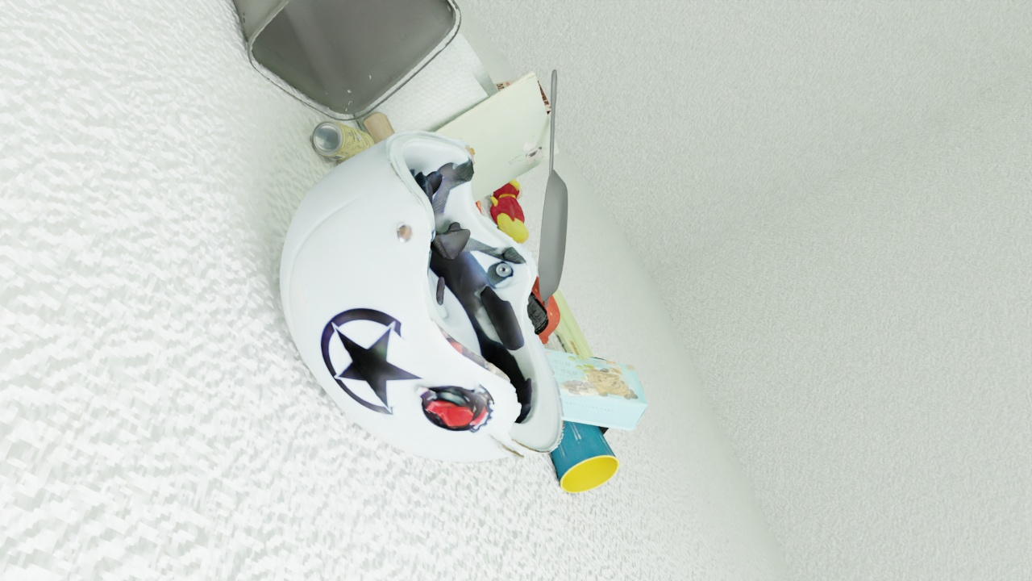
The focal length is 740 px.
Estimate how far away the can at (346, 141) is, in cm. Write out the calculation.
Edges: (315, 126), (372, 145)
Real size: about 6.5 cm
Size in pixels = sqrt((372 - 315)^2 + (145 - 126)^2) = 60 px
Depth = focal length * real size / size in pixels = 740 * 6.5 / 60 = 80.2 cm
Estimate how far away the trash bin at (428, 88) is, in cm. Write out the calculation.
Edges: (394, 131), (476, 54)
Real size: about 14.8 cm
Size in pixels = sqrt((476 - 394)^2 + (131 - 54)^2) = 112 px
Depth = focal length * real size / size in pixels = 740 * 14.8 / 112 = 97.8 cm
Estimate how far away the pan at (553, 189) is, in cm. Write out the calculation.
Edges: (556, 70), (541, 301)
Real size: about 33.4 cm
Size in pixels = sqrt((556 - 541)^2 + (301 - 70)^2) = 231 px
Depth = focal length * real size / size in pixels = 740 * 33.4 / 231 = 107.0 cm
